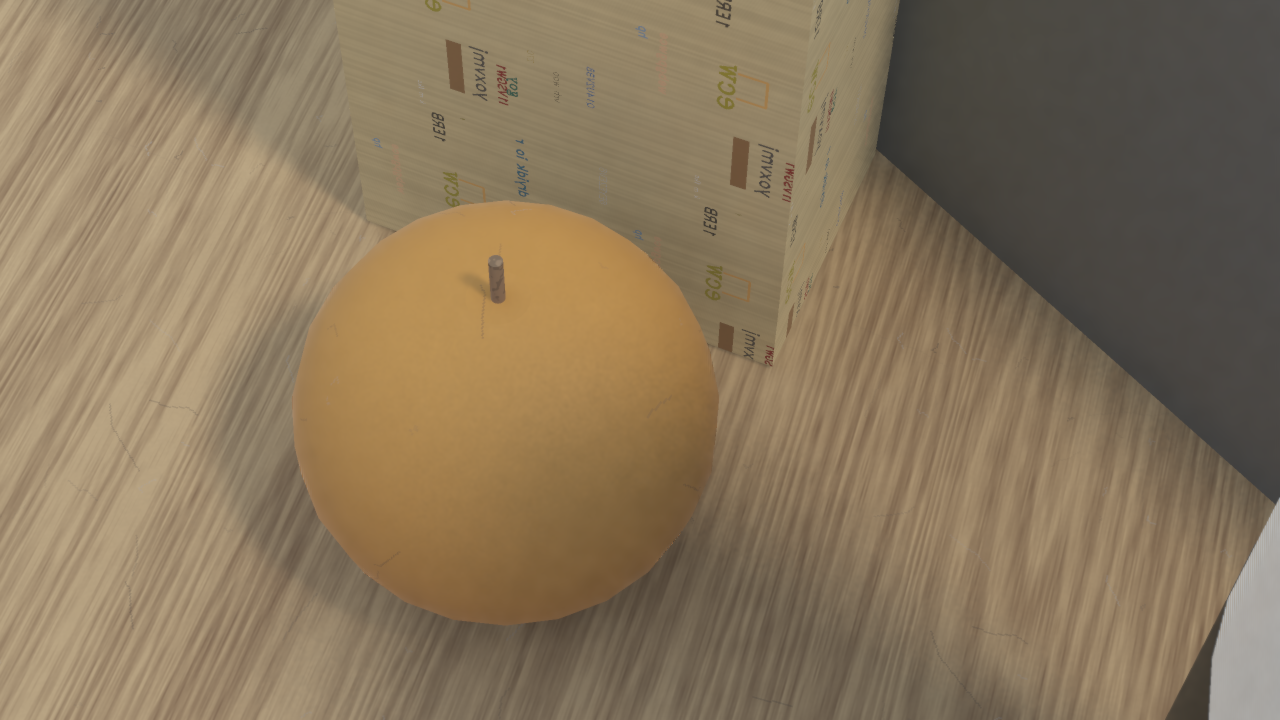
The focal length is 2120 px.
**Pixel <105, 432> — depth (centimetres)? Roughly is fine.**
42 cm.

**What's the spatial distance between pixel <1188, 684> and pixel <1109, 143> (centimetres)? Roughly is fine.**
18 cm.

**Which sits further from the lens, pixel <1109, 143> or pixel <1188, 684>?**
Pixel <1109, 143>.

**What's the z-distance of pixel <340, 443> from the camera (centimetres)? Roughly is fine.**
36 cm.

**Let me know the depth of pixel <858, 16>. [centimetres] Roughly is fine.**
39 cm.

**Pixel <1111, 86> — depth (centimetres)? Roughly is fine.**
39 cm.

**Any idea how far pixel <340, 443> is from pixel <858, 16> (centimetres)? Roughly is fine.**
12 cm.

